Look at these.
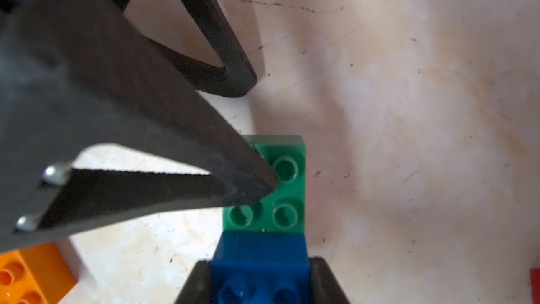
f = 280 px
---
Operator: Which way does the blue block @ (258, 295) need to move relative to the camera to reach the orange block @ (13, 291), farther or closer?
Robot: Farther.
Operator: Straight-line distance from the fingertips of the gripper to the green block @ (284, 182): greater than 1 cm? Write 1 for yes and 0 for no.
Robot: 1
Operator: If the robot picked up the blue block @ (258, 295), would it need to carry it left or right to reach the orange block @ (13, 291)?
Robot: Left.
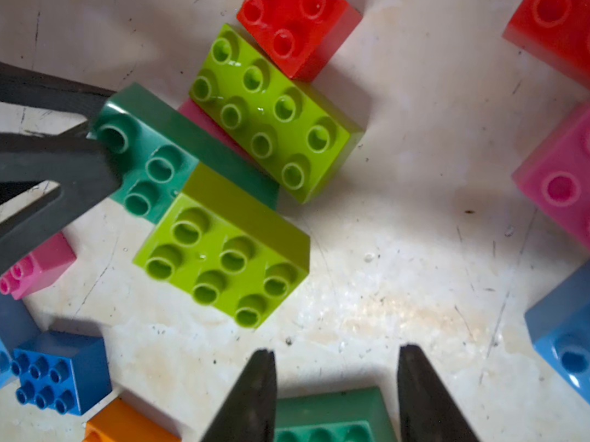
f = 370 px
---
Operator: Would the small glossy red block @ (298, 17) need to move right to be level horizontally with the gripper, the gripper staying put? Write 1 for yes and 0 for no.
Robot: 1
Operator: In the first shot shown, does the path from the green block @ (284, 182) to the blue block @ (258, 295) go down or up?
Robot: Down.
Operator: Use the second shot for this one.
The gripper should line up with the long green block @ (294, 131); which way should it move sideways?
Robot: Left.
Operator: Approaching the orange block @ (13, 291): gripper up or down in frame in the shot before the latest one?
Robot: Down.
